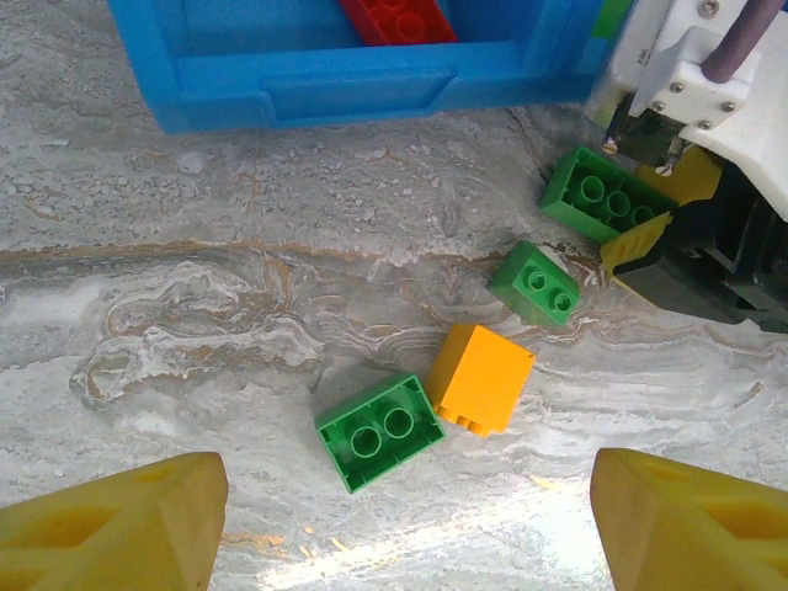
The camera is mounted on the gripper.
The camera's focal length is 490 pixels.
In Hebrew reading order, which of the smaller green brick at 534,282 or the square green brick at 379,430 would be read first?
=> the smaller green brick
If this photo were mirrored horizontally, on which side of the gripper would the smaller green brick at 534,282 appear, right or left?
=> left
